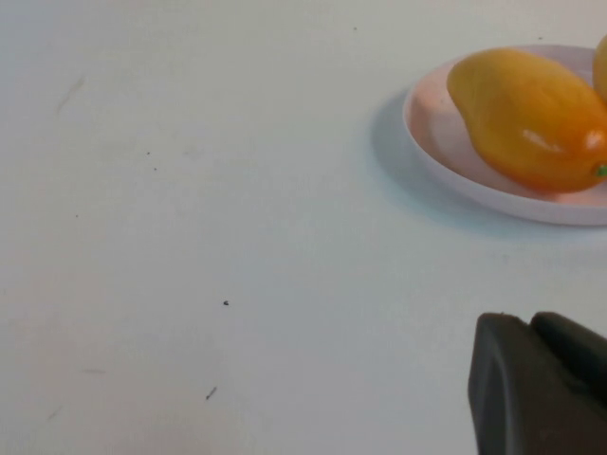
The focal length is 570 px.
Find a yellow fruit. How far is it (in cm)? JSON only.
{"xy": [536, 120], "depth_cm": 29.4}
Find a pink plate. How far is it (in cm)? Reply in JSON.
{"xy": [432, 120], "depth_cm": 40.0}
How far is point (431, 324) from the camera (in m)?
0.274
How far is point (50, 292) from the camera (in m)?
0.322
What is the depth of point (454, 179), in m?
0.334
